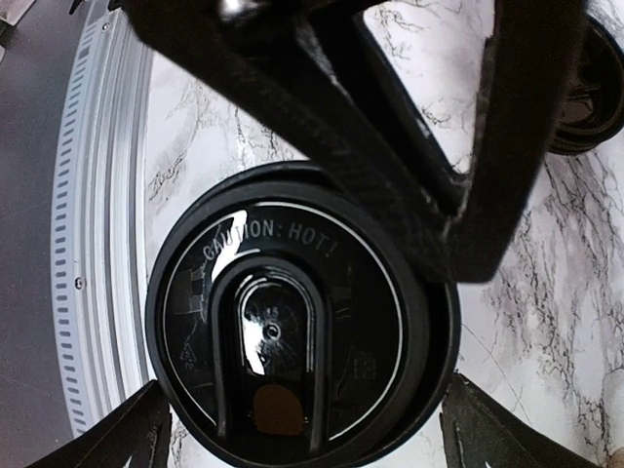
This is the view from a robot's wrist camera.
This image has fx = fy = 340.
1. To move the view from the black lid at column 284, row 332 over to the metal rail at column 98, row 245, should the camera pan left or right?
Left
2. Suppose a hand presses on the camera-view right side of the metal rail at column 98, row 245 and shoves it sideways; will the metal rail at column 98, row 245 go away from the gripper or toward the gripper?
Away from the gripper
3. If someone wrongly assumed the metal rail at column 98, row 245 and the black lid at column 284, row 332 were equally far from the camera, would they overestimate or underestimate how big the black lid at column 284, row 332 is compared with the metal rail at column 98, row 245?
Overestimate
